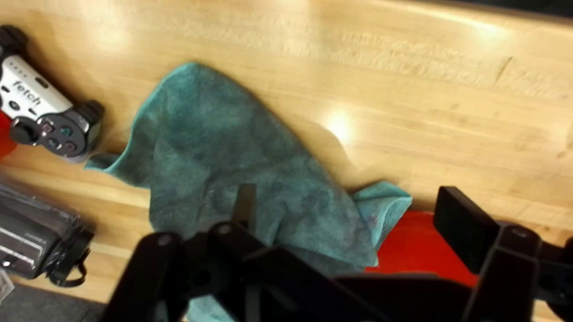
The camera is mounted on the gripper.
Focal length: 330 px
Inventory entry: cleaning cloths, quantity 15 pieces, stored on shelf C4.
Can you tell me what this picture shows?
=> A view past black gripper parts of a wooden surface with a crumpled cloth, a game-style controller, a dark see-through container and something red.
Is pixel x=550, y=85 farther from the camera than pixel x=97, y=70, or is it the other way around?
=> pixel x=97, y=70
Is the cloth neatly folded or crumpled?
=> Crumpled
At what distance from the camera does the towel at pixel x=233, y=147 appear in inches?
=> 12.6
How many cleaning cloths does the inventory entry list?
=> 15 pieces
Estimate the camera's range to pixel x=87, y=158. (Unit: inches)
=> 15.7
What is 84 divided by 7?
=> 84 divided by 7 is 12.
